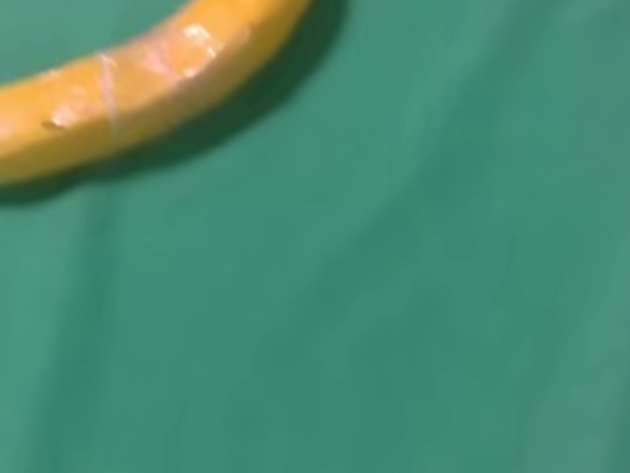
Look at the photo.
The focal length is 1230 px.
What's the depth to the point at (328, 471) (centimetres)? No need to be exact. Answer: 40cm
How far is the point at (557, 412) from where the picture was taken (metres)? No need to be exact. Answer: 0.41m
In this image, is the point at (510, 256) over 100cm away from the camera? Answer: nope
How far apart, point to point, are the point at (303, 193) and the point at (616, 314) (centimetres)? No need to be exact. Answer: 11cm
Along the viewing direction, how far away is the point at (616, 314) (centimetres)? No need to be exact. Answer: 42cm
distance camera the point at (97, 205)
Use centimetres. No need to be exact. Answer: 44cm
